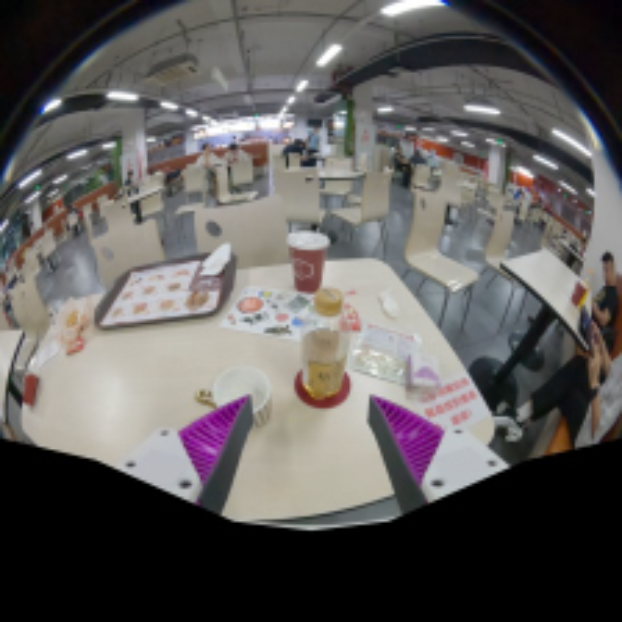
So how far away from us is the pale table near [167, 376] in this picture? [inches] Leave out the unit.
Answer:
14.5
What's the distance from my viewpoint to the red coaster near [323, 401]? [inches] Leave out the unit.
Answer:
13.9
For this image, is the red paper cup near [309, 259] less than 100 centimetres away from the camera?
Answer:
yes
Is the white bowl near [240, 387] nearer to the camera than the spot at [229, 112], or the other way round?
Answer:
white bowl near [240, 387]
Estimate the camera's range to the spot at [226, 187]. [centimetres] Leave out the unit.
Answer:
247.6
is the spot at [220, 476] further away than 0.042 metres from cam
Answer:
yes
